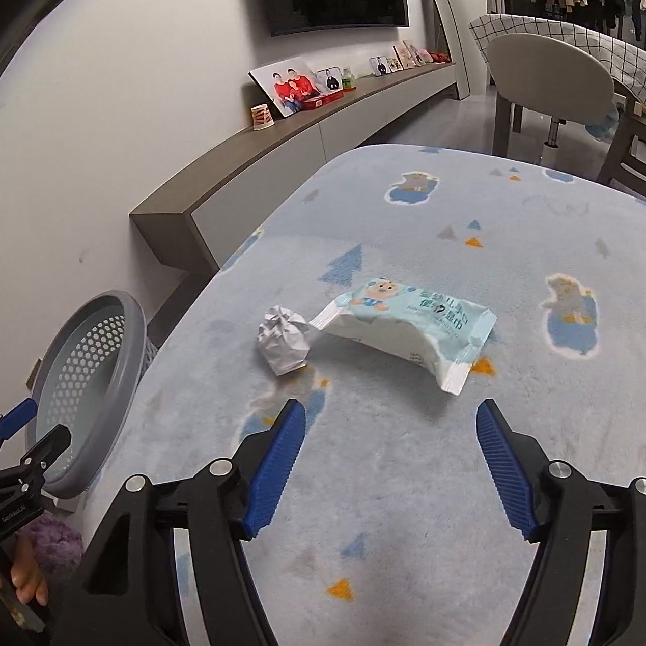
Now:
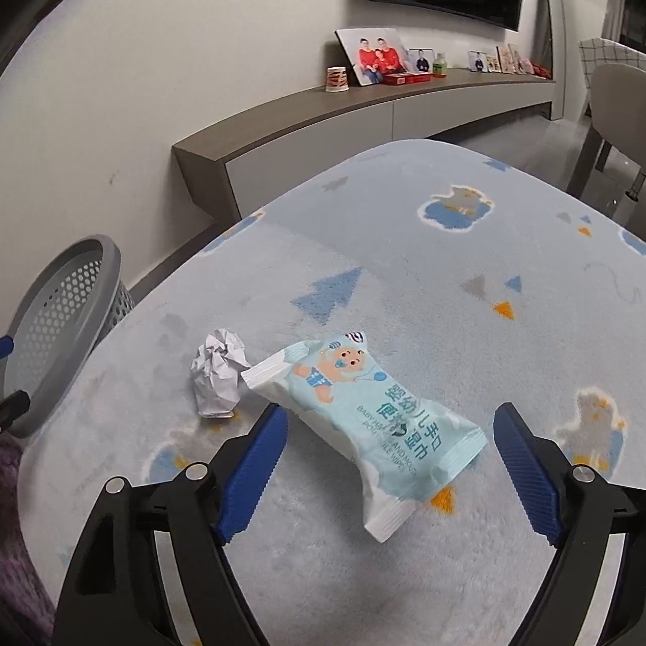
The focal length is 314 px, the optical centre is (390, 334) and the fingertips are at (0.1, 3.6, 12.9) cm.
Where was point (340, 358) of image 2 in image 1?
[380, 288]
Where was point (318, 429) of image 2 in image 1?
[380, 342]
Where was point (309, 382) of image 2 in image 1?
[367, 304]
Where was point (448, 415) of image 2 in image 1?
[465, 301]
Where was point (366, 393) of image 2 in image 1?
[408, 299]
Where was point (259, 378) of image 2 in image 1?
[325, 320]
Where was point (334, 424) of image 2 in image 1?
[397, 319]
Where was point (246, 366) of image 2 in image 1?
[305, 322]
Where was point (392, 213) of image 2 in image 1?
[366, 204]
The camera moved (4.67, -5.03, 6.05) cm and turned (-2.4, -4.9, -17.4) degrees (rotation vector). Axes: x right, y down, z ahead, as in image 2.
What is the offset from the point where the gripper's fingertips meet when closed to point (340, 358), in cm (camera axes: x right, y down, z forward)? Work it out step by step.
Same point in image 1: (380, 288)
Lens distortion: small
Corrected for the turn = (380, 288) rotated by (2.4, 4.9, 17.4) degrees = (423, 278)
Disparity in x = 423 - 340 = 83 px
Pixels from centre = 423 - 390 = 33 px
Depth = (focal length * move right - pixels from centre * move ahead) / disparity = (314 * 4.67 - 33 * 6.05) / 83 = (1466.38 - 199.65) / 83 = 1266.73 / 83 = 15.3 cm
Right of the camera = (x - centre x) * depth / focal length = (340 - 390) * 15.3 / 314 = -2.4 cm
Down from the camera = (y - centre y) * depth / focal length = (358 - 334) * 15.3 / 314 = 1.2 cm
Offset = (right, down, depth) - fingertips = (-2.4, 1.2, 15.3) - (0.1, 3.6, 12.9) = (-2.5, -2.4, 2.4) cm
Between the fingers? no
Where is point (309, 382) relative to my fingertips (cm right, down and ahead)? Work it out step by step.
Same point in image 1: (367, 304)
Lens distortion: small
Corrected for the turn = (367, 304) rotated by (2.4, 4.9, 17.4) degrees = (405, 289)
Disparity in x = 405 - 309 = 96 px
Pixels from centre = 405 - 390 = 15 px
Depth = (focal length * move right - pixels from centre * move ahead) / disparity = (314 * 4.67 - 15 * 6.05) / 96 = (1466.38 - 90.75) / 96 = 1375.63 / 96 = 14.3 cm
Right of the camera = (x - centre x) * depth / focal length = (309 - 390) * 14.3 / 314 = -3.7 cm
Down from the camera = (y - centre y) * depth / focal length = (382 - 334) * 14.3 / 314 = 2.2 cm
Offset = (right, down, depth) - fingertips = (-3.7, 2.2, 14.3) - (0.1, 3.6, 12.9) = (-3.8, -1.4, 1.4) cm
Between the fingers? no
